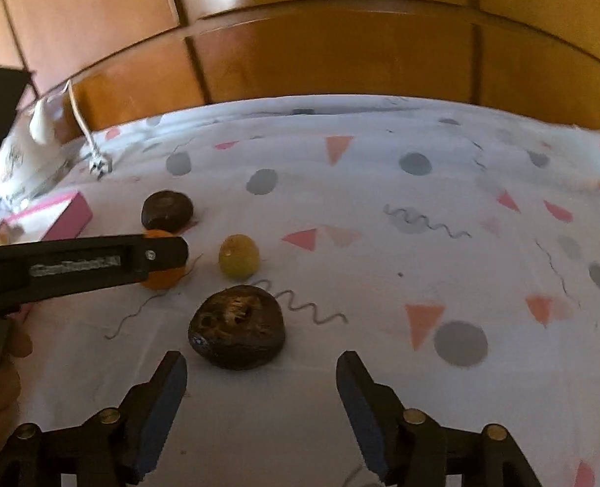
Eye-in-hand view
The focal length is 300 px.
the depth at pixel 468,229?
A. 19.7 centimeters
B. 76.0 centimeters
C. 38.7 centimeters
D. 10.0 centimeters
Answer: A.
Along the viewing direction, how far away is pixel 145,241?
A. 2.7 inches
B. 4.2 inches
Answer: B.
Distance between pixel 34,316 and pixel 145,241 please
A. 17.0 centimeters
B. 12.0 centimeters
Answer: A.
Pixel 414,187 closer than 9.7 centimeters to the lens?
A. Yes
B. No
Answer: B.
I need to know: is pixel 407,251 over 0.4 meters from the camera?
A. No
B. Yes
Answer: A.
